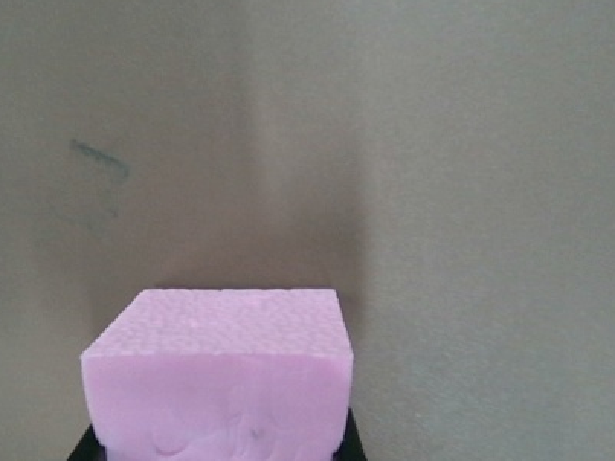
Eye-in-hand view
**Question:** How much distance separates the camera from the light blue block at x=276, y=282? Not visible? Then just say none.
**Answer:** none

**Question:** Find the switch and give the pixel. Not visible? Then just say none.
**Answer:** none

**Question:** Distance of the spot at pixel x=455, y=237 from the lens?
**Answer:** Roughly 18.5 cm

